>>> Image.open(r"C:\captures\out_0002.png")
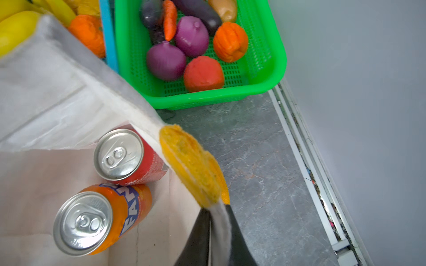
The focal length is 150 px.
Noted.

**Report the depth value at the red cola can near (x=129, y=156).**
roughly 6.3 inches

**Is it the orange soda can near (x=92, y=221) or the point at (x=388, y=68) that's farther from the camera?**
the point at (x=388, y=68)

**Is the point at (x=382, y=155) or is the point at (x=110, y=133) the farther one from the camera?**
the point at (x=382, y=155)

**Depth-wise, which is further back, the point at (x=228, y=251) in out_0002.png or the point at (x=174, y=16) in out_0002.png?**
the point at (x=174, y=16) in out_0002.png

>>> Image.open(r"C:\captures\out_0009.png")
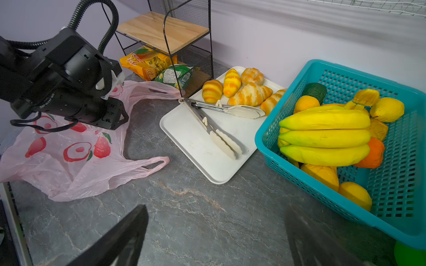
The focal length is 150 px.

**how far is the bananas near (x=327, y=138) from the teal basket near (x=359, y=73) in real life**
roughly 9.7 inches

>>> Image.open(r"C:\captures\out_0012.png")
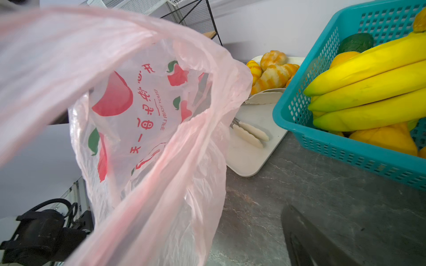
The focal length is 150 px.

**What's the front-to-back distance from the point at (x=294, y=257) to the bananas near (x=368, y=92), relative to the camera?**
roughly 4.9 inches

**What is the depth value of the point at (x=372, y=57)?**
roughly 7.8 inches

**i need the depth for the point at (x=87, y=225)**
roughly 17.1 inches

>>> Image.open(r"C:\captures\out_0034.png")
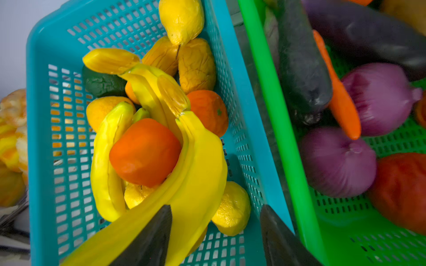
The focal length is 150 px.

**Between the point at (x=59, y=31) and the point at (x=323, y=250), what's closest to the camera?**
the point at (x=323, y=250)

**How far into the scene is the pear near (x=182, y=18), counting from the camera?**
roughly 7.0 inches

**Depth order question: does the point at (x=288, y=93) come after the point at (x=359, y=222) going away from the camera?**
no

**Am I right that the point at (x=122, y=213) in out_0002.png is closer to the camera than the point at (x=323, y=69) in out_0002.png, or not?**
yes

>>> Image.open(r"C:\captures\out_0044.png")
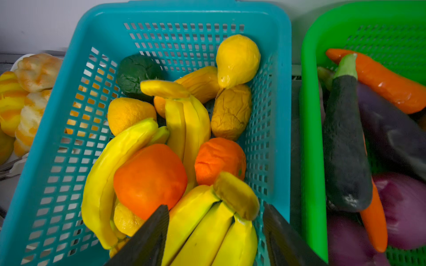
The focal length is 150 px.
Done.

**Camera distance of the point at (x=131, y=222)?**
roughly 7.1 inches

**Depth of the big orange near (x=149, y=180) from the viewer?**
roughly 5.8 inches

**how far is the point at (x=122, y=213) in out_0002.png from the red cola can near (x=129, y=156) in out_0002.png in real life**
roughly 2.1 inches

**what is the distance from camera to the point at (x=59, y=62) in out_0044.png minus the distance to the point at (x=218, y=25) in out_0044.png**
roughly 3.7 inches

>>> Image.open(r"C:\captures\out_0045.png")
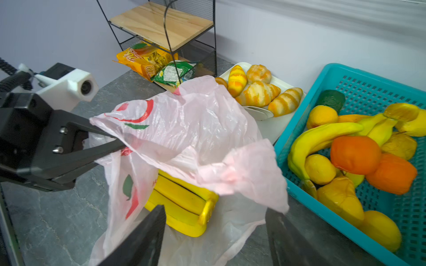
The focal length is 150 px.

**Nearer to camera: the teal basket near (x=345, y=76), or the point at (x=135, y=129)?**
the point at (x=135, y=129)

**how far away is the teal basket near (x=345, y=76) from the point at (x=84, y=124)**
roughly 21.3 inches

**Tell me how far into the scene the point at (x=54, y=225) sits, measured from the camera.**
roughly 12.3 inches

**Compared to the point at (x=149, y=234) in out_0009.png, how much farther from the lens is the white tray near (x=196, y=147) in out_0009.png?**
roughly 4.0 inches

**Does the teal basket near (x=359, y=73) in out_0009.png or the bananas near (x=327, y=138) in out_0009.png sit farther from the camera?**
the teal basket

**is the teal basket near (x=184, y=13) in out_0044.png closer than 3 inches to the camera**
no

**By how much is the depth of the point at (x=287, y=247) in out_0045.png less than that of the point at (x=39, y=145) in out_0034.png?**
4.5 inches

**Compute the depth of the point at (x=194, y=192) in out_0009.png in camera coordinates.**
roughly 13.5 inches

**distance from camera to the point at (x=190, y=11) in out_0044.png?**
roughly 7.1 inches

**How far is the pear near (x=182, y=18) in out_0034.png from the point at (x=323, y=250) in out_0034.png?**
roughly 10.0 inches

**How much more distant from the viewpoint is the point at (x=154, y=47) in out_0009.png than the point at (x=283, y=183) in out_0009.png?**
roughly 2.6 inches

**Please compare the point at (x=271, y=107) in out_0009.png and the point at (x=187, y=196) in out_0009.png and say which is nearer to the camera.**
the point at (x=187, y=196) in out_0009.png

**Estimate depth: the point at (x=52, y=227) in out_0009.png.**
roughly 12.5 inches

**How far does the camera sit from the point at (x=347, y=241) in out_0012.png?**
roughly 8.2 inches

